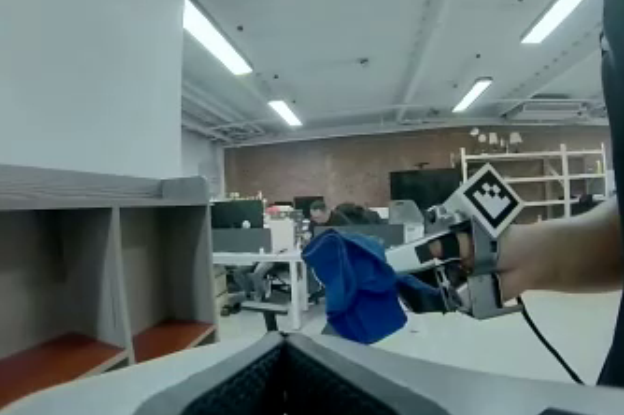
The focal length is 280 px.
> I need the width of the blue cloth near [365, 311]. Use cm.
7.2 centimeters
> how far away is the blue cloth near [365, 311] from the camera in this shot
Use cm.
26.6 centimeters
